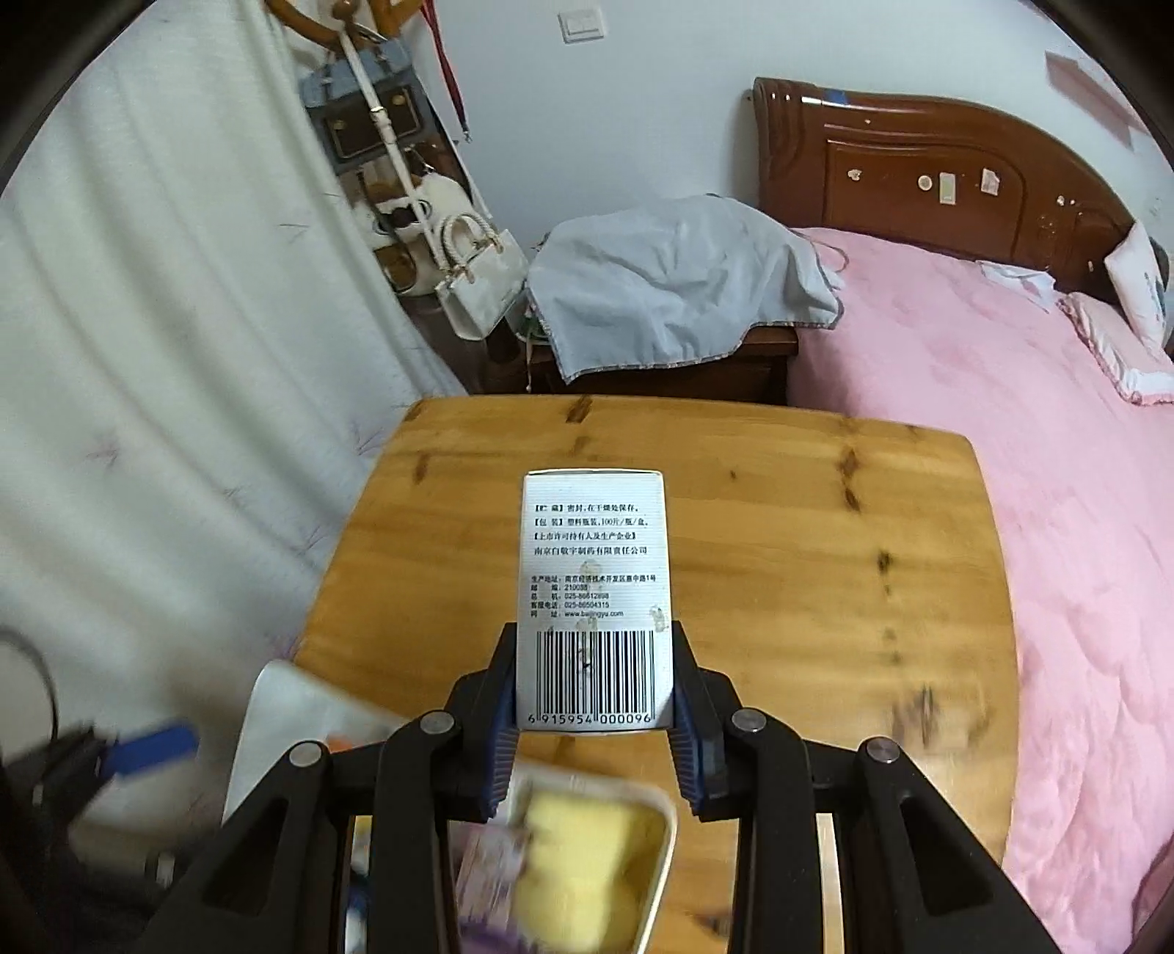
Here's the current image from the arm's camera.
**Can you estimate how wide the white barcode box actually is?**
3.4 cm

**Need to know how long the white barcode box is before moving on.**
6.2 cm

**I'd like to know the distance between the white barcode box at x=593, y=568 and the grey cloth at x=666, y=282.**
72.2 cm

